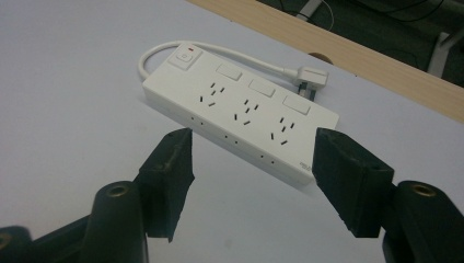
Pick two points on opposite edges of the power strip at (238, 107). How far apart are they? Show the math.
Actual size ≈ 9.3 cm
Edge pixels: (220, 144), (255, 75)
Apparent size = √((255 - 220)² + (144 - 75)²) = 77 px
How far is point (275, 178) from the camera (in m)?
0.253
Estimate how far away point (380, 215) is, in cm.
7.2
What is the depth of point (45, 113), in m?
0.273
